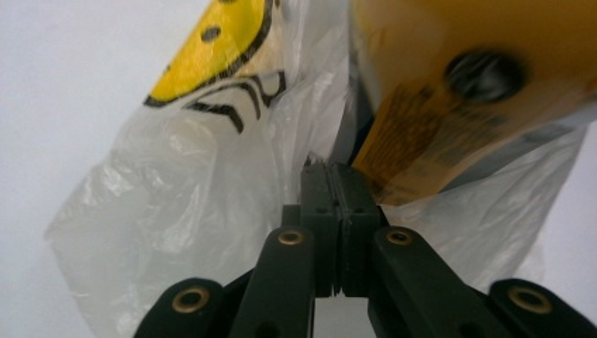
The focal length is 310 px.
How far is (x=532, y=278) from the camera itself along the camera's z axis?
14.0 centimetres

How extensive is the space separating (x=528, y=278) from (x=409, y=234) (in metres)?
0.11

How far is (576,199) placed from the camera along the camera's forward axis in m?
0.17

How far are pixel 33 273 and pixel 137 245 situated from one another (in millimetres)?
49

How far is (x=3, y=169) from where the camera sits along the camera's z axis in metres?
0.16

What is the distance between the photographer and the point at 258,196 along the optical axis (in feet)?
0.50

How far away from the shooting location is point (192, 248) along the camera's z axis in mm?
139

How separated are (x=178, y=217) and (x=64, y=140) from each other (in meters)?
0.09

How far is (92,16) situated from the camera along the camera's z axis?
22.1cm

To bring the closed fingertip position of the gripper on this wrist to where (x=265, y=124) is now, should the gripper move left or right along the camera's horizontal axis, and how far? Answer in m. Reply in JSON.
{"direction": "left", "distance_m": 0.027}

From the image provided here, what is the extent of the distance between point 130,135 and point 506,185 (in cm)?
20.6

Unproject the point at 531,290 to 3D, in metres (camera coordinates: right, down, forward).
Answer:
(0.043, 0.022, 0.056)

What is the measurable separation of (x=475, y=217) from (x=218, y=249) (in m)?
0.12

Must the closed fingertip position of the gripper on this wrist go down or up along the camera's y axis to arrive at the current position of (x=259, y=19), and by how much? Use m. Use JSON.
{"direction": "up", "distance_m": 0.084}

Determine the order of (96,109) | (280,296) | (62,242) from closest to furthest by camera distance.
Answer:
(280,296)
(62,242)
(96,109)

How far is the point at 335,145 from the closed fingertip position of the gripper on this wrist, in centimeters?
1.7

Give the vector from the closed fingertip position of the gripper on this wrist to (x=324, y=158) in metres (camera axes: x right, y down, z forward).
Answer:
(0.001, -0.012, 0.008)

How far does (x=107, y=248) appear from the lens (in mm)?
138

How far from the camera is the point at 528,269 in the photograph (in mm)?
140

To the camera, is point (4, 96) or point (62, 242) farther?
point (4, 96)

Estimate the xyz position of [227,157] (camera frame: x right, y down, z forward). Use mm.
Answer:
(-38, -7, 164)

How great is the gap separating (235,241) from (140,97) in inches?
4.49

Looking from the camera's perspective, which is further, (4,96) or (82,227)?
(4,96)

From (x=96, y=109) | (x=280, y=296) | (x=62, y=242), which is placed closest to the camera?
(x=280, y=296)

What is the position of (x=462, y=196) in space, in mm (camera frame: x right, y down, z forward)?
(83, 14, 154)

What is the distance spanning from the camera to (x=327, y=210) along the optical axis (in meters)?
0.08
